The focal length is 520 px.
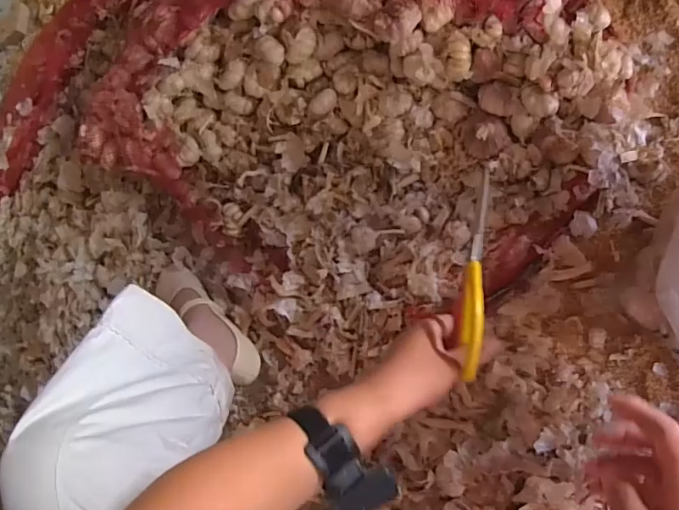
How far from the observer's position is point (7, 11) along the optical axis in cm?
117.8

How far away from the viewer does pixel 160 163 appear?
31.90 inches

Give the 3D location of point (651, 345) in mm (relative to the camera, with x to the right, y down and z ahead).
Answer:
(408, 117, 593)

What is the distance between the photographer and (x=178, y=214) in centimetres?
89.5

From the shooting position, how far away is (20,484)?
1.109 ft

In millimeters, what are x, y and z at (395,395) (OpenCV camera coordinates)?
(41, 107, 390)

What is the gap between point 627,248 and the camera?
23.60 inches

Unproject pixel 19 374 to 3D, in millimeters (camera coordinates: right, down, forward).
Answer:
(-731, 242, 989)

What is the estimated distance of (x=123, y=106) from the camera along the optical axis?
2.534 feet

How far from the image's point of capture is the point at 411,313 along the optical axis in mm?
690

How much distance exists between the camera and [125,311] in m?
0.544

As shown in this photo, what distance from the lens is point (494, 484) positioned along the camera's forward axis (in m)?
0.600
